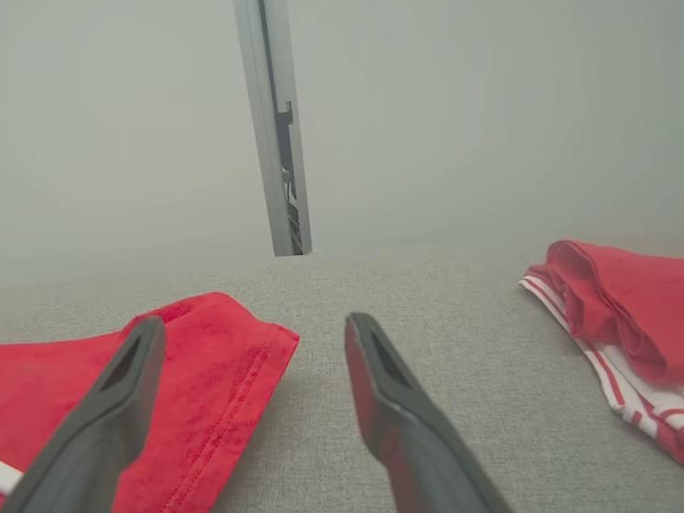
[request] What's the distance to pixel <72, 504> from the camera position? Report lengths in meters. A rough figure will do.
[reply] 0.06 meters
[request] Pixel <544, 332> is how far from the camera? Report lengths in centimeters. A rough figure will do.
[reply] 33 centimeters
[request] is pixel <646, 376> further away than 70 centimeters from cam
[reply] no
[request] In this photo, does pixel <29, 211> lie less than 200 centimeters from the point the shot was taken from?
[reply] yes
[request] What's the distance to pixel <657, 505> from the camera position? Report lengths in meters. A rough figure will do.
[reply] 0.22 meters
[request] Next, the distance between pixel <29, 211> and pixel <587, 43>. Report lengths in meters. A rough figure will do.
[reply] 0.92 meters
